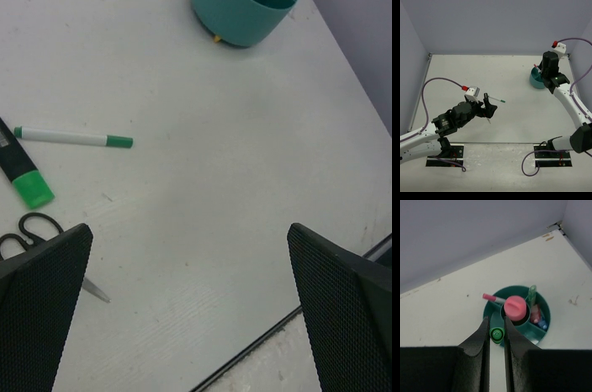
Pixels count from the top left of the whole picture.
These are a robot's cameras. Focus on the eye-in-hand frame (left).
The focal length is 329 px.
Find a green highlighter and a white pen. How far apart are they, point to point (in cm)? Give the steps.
Green highlighter: at (15, 160), depth ≈ 31.3 cm
White pen: at (72, 138), depth ≈ 35.6 cm
Offset in the image plane ≈ 4.8 cm
Depth offset = 35.6 - 31.3 = 4.3 cm
Distance = sqrt(offset in the image plane^2 + depth offset^2) = sqrt(4.8^2 + 4.3^2) = 6.4 cm
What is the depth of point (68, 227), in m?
0.329
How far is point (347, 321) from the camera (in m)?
0.092
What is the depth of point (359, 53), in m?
0.682
